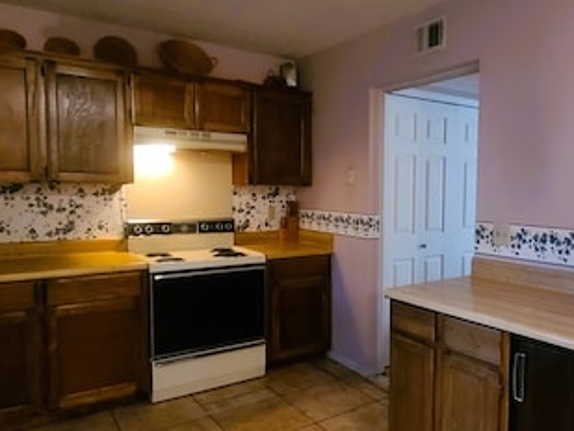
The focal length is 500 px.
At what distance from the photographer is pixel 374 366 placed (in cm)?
347

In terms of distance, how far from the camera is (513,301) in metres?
1.96

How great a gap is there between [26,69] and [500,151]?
8.68 ft

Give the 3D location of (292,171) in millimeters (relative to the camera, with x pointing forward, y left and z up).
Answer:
(3961, -75, 339)

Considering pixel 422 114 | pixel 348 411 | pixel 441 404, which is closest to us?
pixel 441 404

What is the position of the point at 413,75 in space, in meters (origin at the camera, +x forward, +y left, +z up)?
(2.98, -0.79, 0.86)

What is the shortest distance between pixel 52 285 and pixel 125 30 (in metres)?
1.76

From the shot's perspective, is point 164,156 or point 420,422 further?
point 164,156

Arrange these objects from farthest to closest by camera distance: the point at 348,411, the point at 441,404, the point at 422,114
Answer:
the point at 422,114, the point at 348,411, the point at 441,404

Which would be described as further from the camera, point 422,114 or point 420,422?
point 422,114

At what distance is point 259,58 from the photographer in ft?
13.4

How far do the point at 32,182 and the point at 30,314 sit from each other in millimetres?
858

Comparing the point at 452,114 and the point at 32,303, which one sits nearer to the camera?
the point at 32,303

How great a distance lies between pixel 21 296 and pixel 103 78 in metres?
1.33

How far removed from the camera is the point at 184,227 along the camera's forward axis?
3822 millimetres

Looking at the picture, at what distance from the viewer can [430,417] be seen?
6.80ft

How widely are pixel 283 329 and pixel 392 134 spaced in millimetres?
1606

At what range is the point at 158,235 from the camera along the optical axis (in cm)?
373

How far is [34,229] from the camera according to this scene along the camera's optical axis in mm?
3545

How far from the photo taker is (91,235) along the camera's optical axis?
3.67 meters

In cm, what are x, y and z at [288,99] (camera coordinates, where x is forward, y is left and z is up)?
(390, -5, 89)

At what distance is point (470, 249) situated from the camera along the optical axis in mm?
3990

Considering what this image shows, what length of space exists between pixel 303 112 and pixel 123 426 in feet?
8.00
